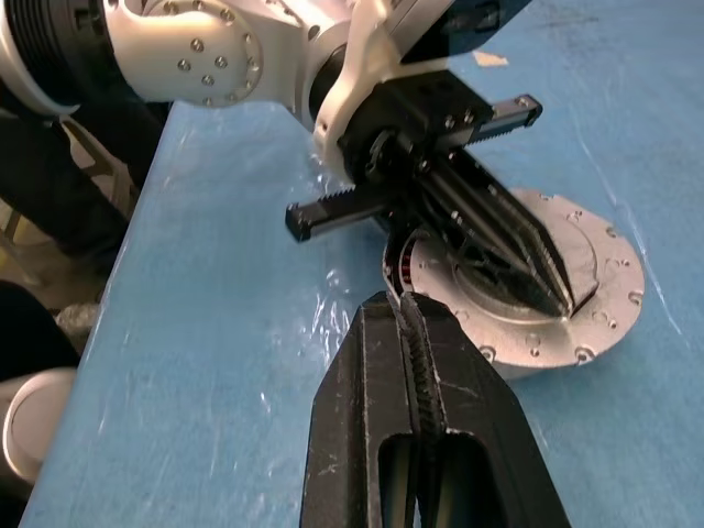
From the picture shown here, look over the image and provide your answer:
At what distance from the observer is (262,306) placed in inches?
8.94

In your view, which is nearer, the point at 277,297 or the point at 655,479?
the point at 655,479

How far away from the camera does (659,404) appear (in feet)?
0.573

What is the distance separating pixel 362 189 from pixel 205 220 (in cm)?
14.3

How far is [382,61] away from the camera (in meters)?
0.152

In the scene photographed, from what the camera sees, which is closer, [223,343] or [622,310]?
[622,310]

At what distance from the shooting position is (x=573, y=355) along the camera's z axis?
0.151 m

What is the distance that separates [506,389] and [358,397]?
2.4 centimetres

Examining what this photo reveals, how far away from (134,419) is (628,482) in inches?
8.11

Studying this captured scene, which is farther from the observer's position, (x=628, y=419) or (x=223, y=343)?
(x=223, y=343)

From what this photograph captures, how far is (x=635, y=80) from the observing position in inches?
12.46

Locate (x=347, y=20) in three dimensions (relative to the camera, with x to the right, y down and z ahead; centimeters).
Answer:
(0.0, -10.1, 17.5)

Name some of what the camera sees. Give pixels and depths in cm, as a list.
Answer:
- motor housing [518, 331]: 15.9 cm
- lid [589, 246]: 17.5 cm

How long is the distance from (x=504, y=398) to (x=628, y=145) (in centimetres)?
27.6

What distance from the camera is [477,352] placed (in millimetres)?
73

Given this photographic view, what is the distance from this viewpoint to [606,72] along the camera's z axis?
12.93 inches

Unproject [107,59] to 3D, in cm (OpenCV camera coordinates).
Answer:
(-10.3, -8.9, 18.4)

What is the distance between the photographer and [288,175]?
291 mm
